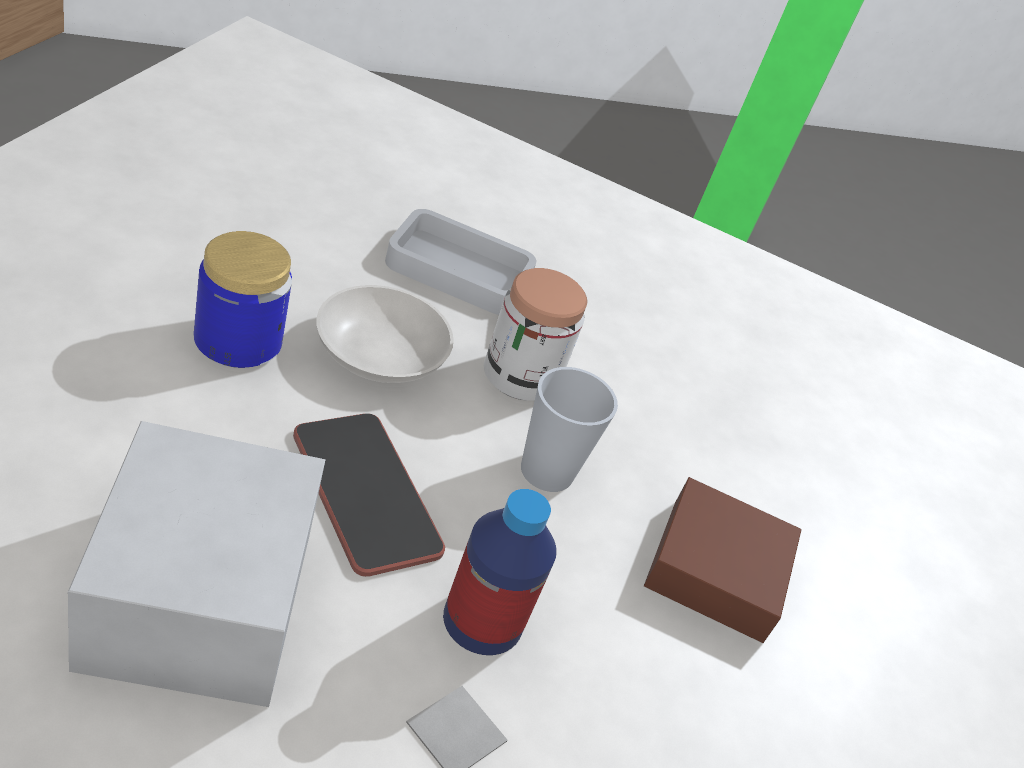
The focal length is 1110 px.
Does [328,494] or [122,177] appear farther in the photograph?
[122,177]

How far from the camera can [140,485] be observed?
723mm

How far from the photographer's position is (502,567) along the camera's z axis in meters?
0.740

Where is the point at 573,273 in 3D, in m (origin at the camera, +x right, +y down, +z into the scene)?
(0.065, -0.117, 1.179)

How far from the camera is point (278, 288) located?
907 millimetres

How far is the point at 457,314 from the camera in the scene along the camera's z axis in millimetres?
1079

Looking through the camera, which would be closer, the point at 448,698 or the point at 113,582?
the point at 113,582

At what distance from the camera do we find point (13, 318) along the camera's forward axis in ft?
3.033

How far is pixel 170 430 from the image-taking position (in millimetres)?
764

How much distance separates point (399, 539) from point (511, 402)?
20.7cm

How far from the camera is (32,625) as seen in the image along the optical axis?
0.728 meters

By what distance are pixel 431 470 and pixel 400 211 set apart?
1.212 ft

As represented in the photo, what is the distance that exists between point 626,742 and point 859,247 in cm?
282.3

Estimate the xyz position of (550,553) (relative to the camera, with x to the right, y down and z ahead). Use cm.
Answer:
(2.6, 11.5, 75.6)

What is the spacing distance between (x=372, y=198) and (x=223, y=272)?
0.330 metres

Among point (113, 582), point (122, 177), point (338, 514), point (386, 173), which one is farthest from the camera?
point (386, 173)

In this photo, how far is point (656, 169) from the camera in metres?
3.378
